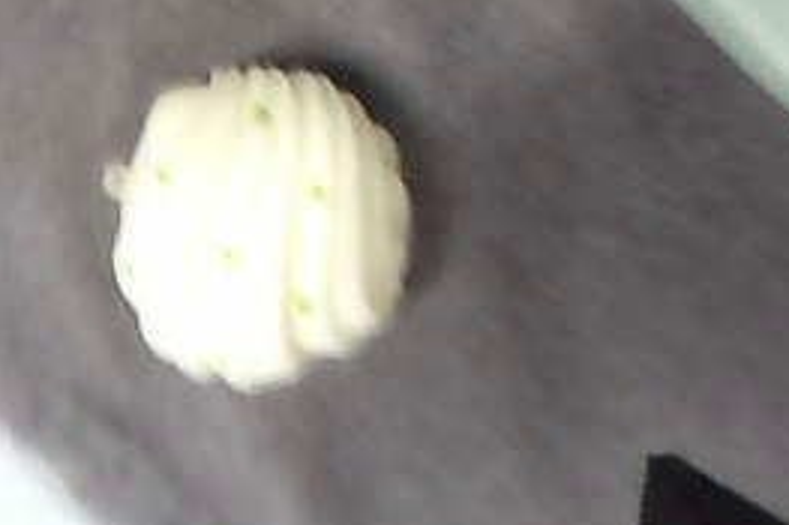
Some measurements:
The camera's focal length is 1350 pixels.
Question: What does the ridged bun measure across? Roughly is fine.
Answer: 5 centimetres

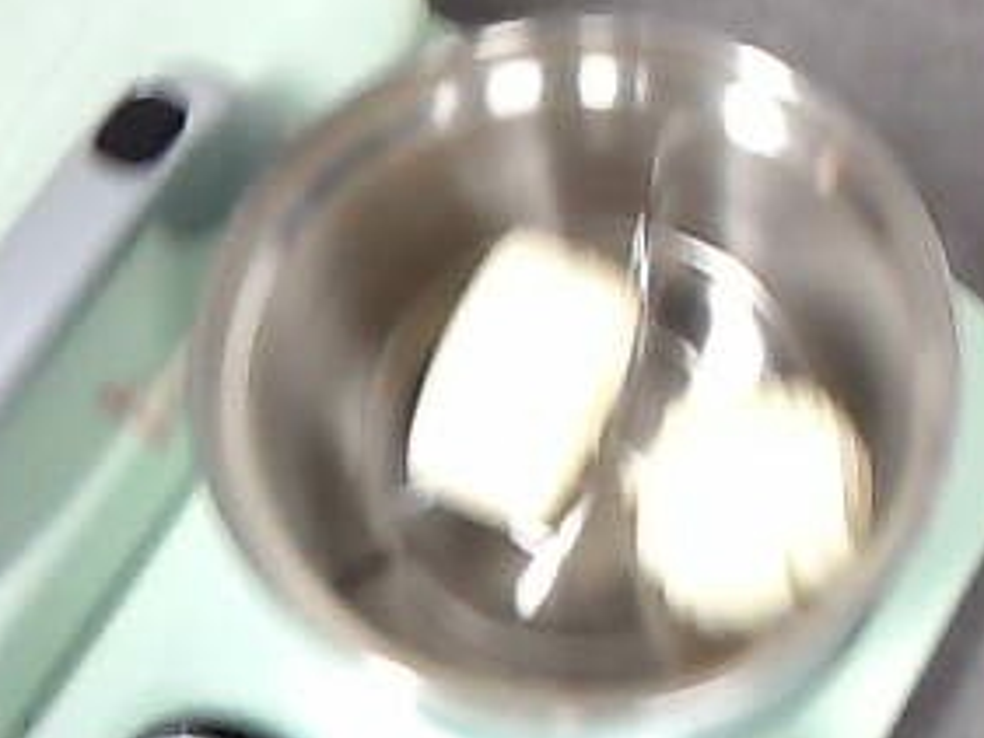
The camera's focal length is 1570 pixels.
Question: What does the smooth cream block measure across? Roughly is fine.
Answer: 4 centimetres

